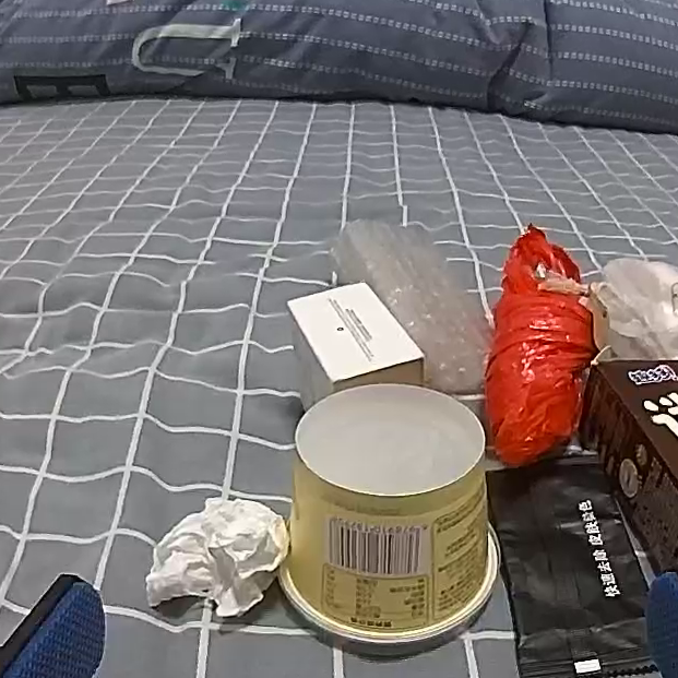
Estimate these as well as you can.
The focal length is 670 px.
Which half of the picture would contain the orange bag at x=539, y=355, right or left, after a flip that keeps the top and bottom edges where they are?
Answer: Left.
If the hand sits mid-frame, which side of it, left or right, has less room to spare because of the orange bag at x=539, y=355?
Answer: Right.
